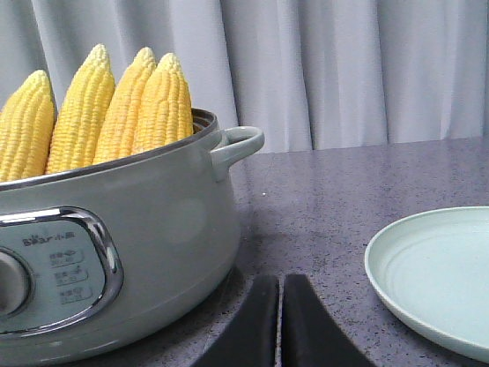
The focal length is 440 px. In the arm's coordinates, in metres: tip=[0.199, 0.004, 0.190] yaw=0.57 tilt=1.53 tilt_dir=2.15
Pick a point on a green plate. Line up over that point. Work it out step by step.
Green plate: at (476, 282)
Where the gripper would land: below the image
Offset right in the image ≈ 0.134 m
Offset up in the image ≈ 0.177 m
Image right, in the arm's axes = (cos(yaw), sin(yaw)) = (cos(0.57), sin(0.57)) = (0.842, 0.540)
Image up, in the arm's axes = (-sin(yaw), cos(yaw)) = (-0.540, 0.842)
Move = offset right · image right + offset up · image up = 0.134 · (0.842, 0.540) + 0.177 · (-0.540, 0.842) = (0.017, 0.221) m
Goal = tip + move = (0.199, 0.004) + (0.017, 0.221) = (0.216, 0.225) m
Length of the move = √(0.017² + 0.221²) = 0.222 m
Lined up to begin with (within 0.02 m)? 0.222 ≥ 0.02, so no
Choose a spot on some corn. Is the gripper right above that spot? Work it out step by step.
Corn: at (84, 109)
Where the gripper would land: below the image
Offset right in the image ≈ -0.177 m
Offset up in the image ≈ 0.301 m
Image right, in the arm's axes = (cos(yaw), sin(yaw)) = (cos(0.57), sin(0.57)) = (0.842, 0.540)
Image up, in the arm's axes = (-sin(yaw), cos(yaw)) = (-0.540, 0.842)
Move = offset right · image right + offset up · image up = -0.177 · (0.842, 0.540) + 0.301 · (-0.540, 0.842) = (-0.312, 0.158) m
Goal = tip + move = (0.199, 0.004) + (-0.312, 0.158) = (-0.113, 0.162) m
Length of the move = √((-0.312)² + 0.158²) = 0.350 m
Lined up (within 0.02 m)? 0.350 ≥ 0.02, so no
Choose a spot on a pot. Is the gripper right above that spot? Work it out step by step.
Pot: at (168, 239)
Where the gripper would land: below the image
Offset right in the image ≈ -0.077 m
Offset up in the image ≈ 0.152 m
Image right, in the arm's axes = (cos(yaw), sin(yaw)) = (cos(0.57), sin(0.57)) = (0.842, 0.540)
Image up, in the arm's axes = (-sin(yaw), cos(yaw)) = (-0.540, 0.842)
Move = offset right · image right + offset up · image up = -0.077 · (0.842, 0.540) + 0.152 · (-0.540, 0.842) = (-0.147, 0.086) m
Goal = tip + move = (0.199, 0.004) + (-0.147, 0.086) = (0.052, 0.090) m
Length of the move = √((-0.147)² + 0.086²) = 0.170 m
Lined up (within 0.02 m)? 0.170 ≥ 0.02, so no
